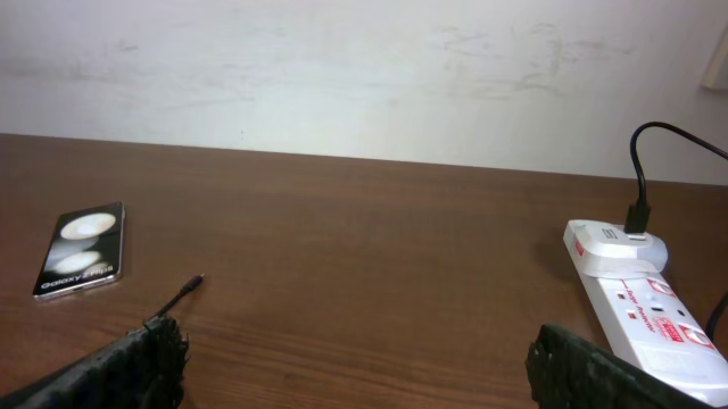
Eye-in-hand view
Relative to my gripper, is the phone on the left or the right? left
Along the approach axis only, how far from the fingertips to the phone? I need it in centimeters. roughly 25.0 cm
